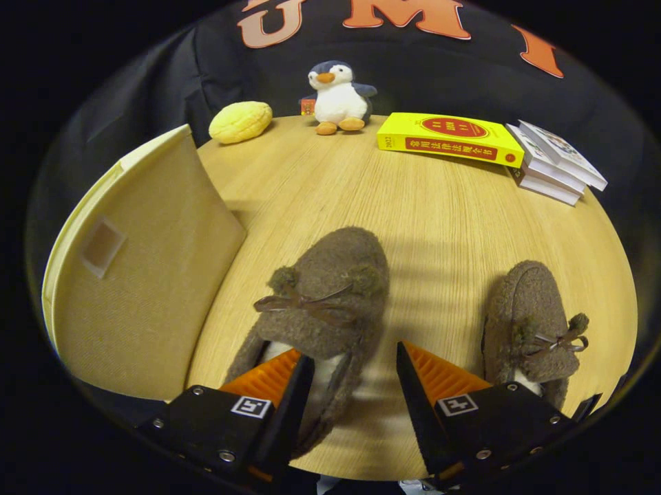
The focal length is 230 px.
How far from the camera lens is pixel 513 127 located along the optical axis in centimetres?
33.4

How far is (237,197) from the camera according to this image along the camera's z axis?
1.125 ft

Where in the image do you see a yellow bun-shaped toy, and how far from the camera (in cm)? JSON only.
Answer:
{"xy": [242, 122], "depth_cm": 43.0}

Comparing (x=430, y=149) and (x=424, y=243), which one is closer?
(x=424, y=243)

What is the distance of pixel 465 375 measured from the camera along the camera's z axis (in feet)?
0.27

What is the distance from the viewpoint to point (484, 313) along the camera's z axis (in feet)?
0.56

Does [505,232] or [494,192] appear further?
[494,192]

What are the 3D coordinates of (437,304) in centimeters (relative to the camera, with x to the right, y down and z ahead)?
(10.0, 6.2, 18.9)

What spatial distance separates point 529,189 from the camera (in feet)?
0.87

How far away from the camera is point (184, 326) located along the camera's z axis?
17.6 cm

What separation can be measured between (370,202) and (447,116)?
1.124ft

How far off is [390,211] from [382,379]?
217 millimetres

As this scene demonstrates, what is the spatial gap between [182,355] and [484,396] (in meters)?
0.25

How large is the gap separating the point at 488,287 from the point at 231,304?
0.27 meters

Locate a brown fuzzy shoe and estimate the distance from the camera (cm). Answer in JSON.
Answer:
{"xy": [319, 302], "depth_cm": 13.4}

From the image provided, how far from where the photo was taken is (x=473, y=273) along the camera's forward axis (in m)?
0.20

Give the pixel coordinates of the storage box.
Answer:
(140,275)

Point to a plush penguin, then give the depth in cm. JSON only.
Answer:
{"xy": [337, 96], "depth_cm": 37.7}

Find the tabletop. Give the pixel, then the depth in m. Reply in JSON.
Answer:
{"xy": [429, 227], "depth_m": 0.249}

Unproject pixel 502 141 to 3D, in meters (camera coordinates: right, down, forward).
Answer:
(0.287, -0.217, 0.262)

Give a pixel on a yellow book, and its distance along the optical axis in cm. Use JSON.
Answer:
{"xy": [449, 138], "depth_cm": 29.2}

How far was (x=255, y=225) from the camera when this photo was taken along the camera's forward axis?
0.957 ft
